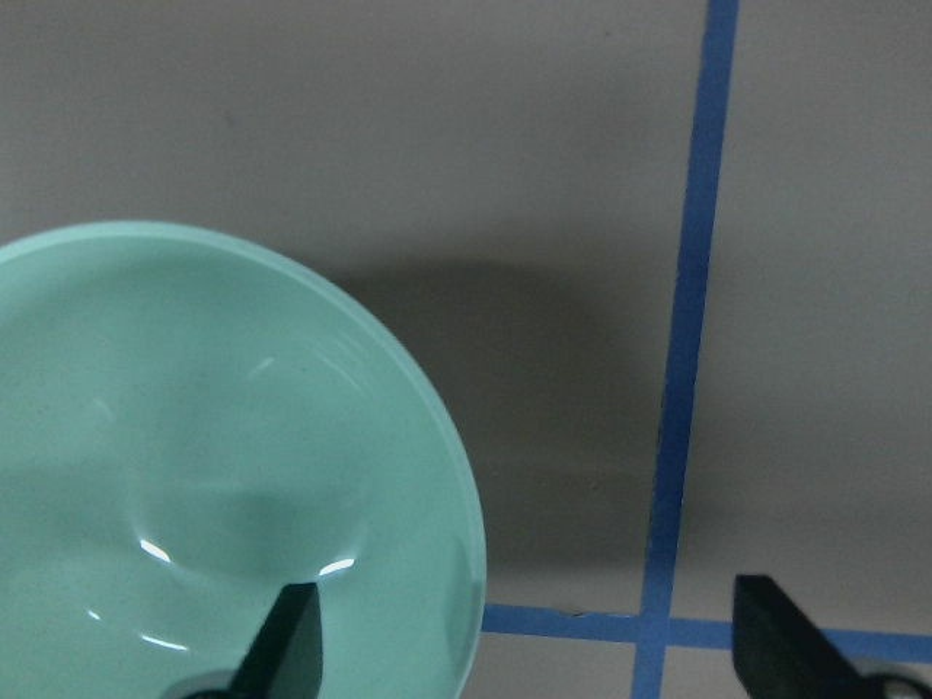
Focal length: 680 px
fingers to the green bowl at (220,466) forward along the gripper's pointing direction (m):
0.045
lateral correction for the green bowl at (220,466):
left
